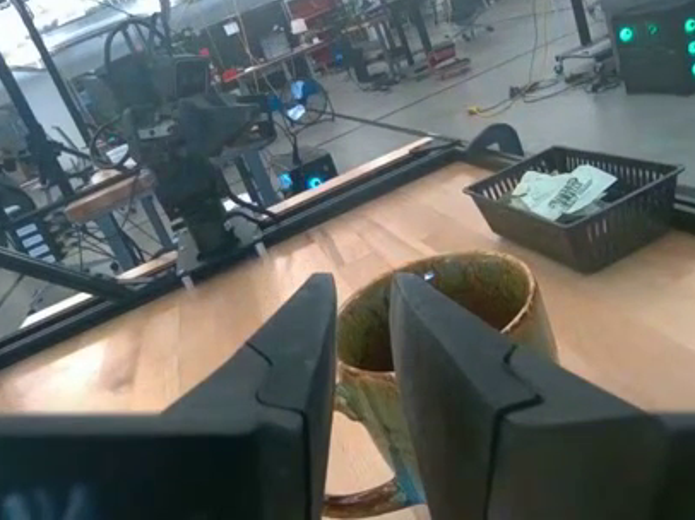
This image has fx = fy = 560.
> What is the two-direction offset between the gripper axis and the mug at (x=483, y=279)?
76 millimetres to the right, then 80 millimetres down
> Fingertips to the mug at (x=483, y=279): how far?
194 millimetres
